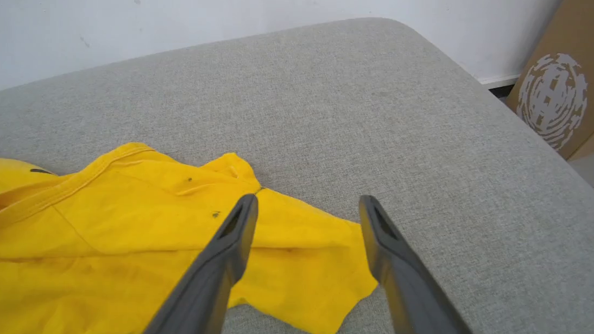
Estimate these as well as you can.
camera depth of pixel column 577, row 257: 0.178 meters
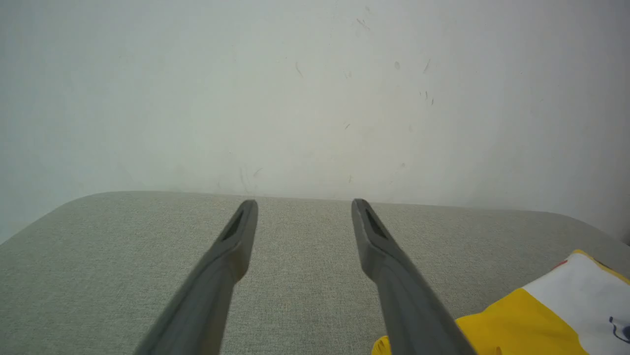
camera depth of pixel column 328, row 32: 0.463 meters
